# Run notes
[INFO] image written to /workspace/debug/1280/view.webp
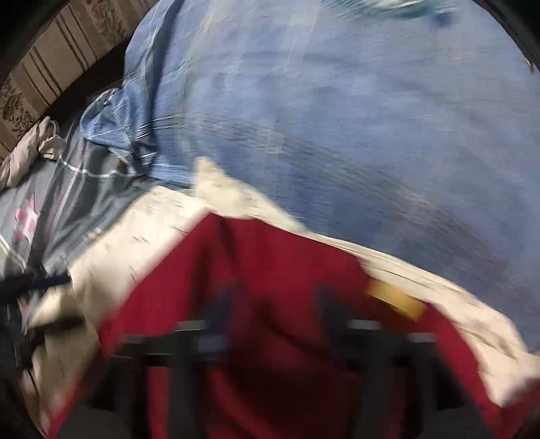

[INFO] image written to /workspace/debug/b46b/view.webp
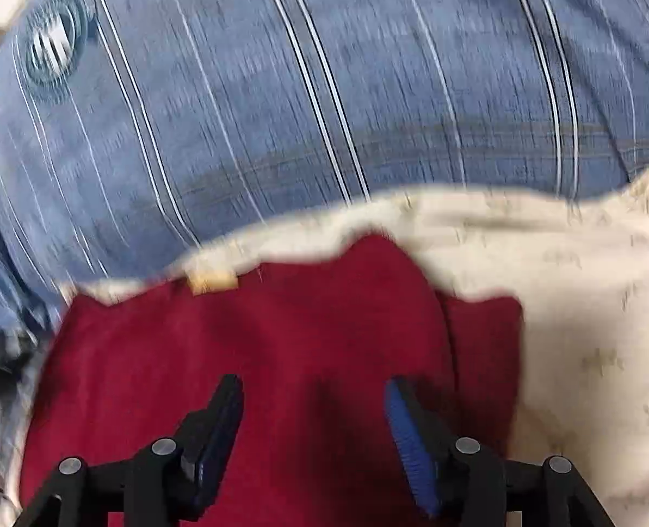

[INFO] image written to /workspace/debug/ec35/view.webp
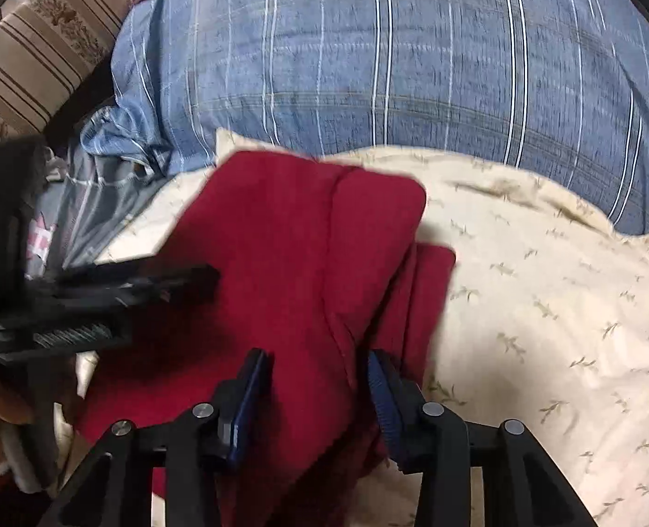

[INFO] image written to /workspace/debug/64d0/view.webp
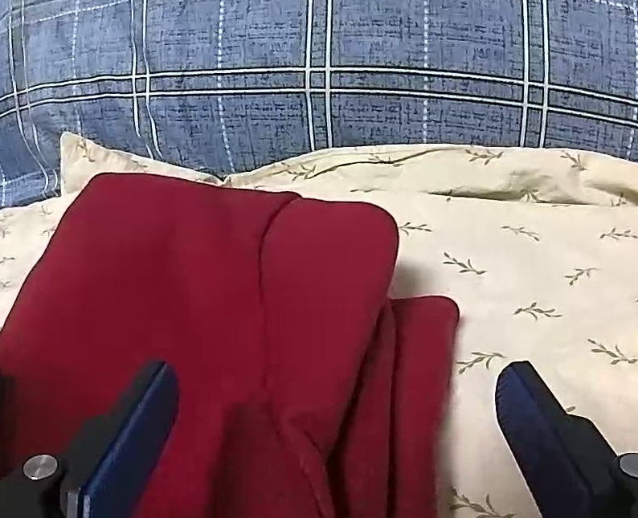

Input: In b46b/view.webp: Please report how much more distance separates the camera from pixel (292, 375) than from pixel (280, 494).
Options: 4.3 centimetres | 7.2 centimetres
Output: 4.3 centimetres
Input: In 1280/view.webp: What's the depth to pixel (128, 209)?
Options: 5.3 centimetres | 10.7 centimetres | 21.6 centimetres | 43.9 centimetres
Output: 21.6 centimetres
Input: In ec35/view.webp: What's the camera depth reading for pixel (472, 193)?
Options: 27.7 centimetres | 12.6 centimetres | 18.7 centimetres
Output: 27.7 centimetres
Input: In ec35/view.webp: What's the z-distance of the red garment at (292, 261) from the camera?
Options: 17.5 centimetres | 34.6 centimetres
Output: 17.5 centimetres
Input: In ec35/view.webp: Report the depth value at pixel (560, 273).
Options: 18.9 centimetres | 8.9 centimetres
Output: 18.9 centimetres
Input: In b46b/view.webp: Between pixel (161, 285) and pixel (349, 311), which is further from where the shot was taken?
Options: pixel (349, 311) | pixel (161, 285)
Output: pixel (161, 285)
